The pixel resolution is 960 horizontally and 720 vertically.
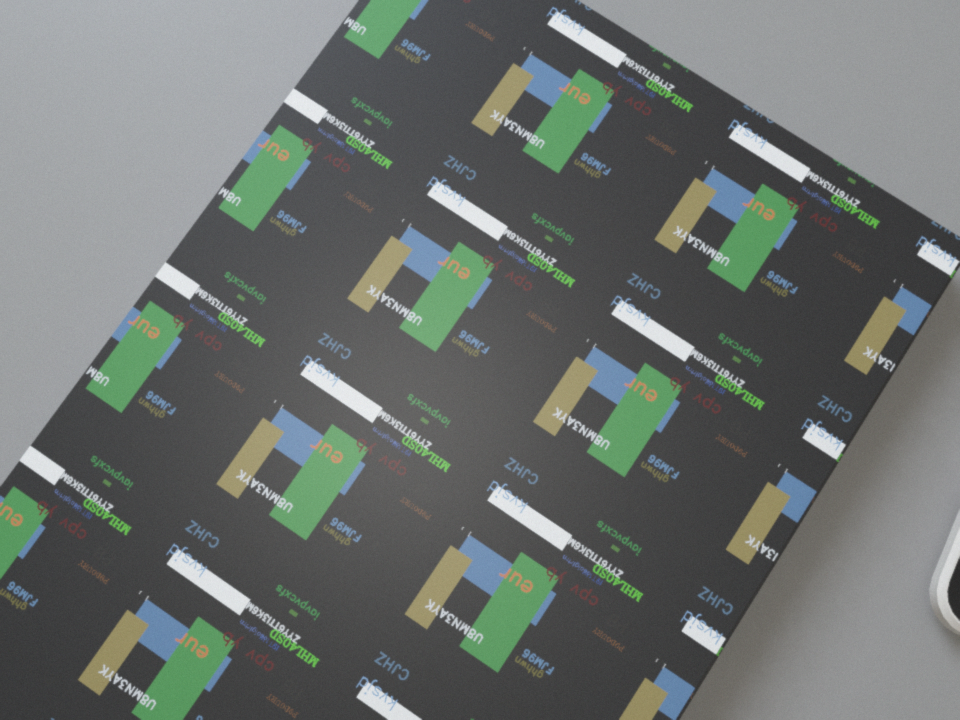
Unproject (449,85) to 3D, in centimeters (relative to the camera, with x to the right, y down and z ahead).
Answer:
(-0.8, -7.1, 30.3)

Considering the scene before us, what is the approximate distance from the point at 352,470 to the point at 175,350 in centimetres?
5.4

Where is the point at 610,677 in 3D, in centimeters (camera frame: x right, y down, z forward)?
(3.1, 7.5, 27.8)

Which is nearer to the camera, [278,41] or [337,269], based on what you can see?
[337,269]

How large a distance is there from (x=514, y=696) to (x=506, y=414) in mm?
67

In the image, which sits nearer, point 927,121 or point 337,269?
point 337,269

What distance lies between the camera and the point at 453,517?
0.284 metres

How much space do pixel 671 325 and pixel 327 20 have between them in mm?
129

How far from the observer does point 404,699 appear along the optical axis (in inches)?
10.91

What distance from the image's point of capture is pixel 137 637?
0.280 metres

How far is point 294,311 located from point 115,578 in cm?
7.7

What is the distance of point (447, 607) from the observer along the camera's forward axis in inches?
11.05

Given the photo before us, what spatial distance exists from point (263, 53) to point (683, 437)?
0.155 m

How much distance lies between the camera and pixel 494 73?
0.996 ft

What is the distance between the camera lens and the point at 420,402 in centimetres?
28.9

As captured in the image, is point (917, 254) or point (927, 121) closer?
point (917, 254)

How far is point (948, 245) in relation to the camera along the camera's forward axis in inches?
11.64

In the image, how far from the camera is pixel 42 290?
313mm

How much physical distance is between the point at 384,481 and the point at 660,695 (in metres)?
0.083

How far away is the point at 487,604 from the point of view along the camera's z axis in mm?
281

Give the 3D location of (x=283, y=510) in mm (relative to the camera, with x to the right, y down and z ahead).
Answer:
(-48, 37, 285)
